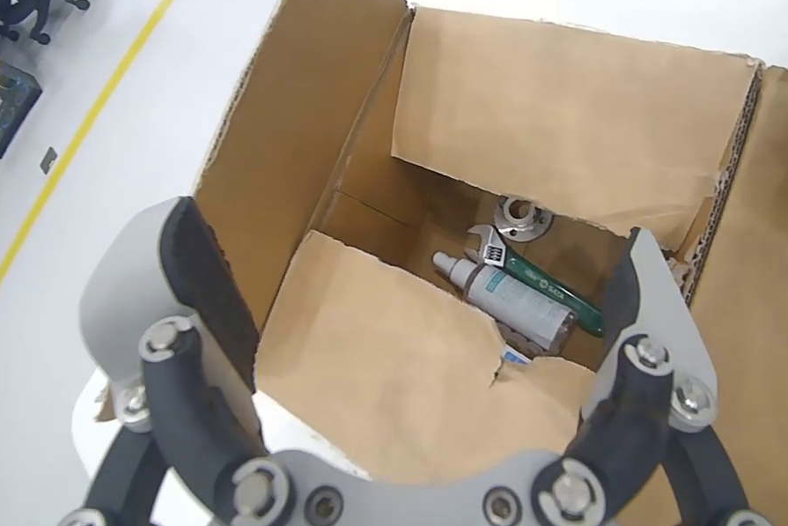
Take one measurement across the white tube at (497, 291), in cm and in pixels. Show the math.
True size ≈ 13.7 cm
Edges: (437, 252), (566, 336)
Apparent size = √((566 − 437)² + (336 − 252)²) = 154 px
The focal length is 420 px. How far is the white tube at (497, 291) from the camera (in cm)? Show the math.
Depth = focal length × true size / apparent size = 420 × 13.7 / 154 = 37.4 cm
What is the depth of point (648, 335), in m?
0.086
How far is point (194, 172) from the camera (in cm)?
152.2
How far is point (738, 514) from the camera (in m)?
0.064
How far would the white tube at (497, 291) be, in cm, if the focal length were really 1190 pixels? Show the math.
Depth = focal length × true size / apparent size = 1190 × 13.7 / 154 = 105.9 cm
